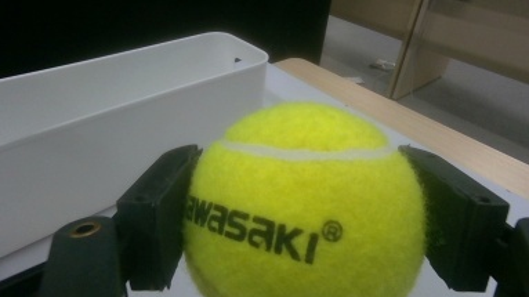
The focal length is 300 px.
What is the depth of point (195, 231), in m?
0.07
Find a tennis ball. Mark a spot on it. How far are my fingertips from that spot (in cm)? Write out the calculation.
Where the fingertips would meet: pixel (294, 161), depth ≈ 11.2 cm
Tennis ball: pixel (304, 223), depth ≈ 6.4 cm
Ahead = object depth − fingertip depth = 6.4 − 11.2 = -4.8 cm
Right of the fingertips ≈ -0.2 cm
Down from the fingertips ≈ 1.0 cm
Total distance = √(ahead² + right² + down²) = √((-4.8)² + (-0.2)² + 1.0²) = 4.9 cm
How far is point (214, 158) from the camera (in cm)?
7.8
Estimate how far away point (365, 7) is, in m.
1.67
